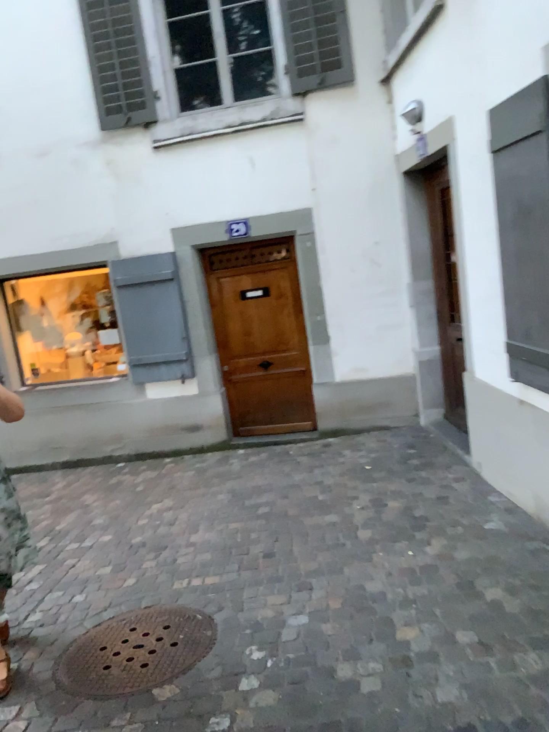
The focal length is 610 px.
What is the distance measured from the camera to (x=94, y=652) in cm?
279

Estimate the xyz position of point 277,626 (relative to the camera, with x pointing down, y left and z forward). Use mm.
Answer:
(1200, -19, 2738)

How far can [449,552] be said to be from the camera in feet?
10.4

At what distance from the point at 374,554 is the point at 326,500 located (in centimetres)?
96

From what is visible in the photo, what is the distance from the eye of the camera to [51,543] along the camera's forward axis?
430cm

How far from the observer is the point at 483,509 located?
3623 mm

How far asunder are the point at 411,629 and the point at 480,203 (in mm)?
2326

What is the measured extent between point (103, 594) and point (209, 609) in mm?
707

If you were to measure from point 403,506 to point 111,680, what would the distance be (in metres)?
2.03

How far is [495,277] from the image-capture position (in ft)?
11.5

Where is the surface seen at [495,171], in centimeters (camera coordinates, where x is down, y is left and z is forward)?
(-99, -118, 326)

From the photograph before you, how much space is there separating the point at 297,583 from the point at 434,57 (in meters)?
3.43

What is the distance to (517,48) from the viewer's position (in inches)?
113

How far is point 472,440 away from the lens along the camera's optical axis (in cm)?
434

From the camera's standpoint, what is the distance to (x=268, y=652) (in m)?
2.56

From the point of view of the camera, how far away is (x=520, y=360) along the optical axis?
320 centimetres

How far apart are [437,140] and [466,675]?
11.0 feet

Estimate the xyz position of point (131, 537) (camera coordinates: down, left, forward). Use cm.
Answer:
(121, 95, 412)
